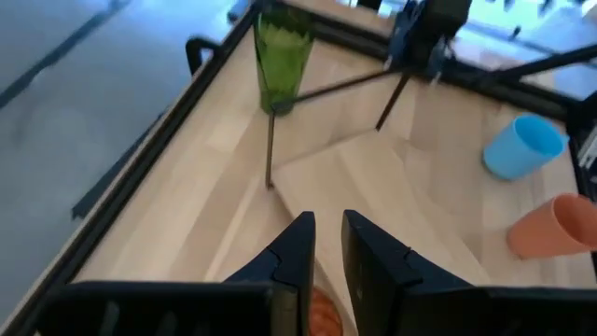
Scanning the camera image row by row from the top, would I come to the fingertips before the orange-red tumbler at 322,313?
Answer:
yes
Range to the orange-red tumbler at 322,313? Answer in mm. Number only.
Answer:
295
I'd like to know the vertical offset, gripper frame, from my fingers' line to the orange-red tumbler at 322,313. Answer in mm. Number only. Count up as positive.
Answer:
-176
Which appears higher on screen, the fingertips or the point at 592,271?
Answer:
the fingertips
